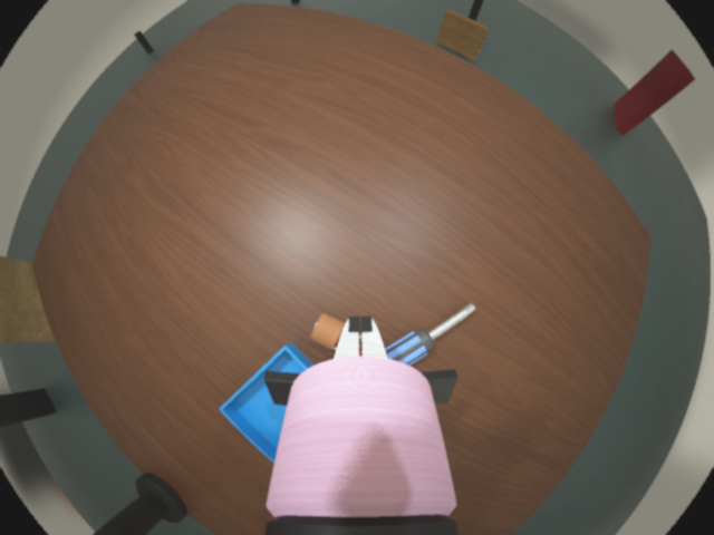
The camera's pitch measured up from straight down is 9°.
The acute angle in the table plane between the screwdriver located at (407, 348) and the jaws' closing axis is 30°.
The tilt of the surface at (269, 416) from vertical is 90°.
